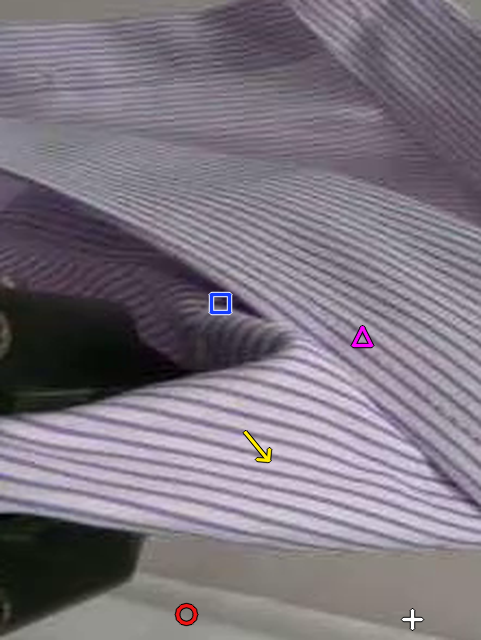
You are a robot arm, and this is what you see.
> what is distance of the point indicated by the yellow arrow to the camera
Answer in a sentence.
The point indicated by the yellow arrow is at a depth of 11.3 cm.
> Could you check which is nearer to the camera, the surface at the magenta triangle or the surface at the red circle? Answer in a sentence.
Of the surface at the magenta triangle and the surface at the red circle, nearest the camera position is the surface at the magenta triangle.
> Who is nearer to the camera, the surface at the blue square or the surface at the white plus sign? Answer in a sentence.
In the depth comparison of the surface at the blue square and the surface at the white plus sign, the closer one is the surface at the blue square.
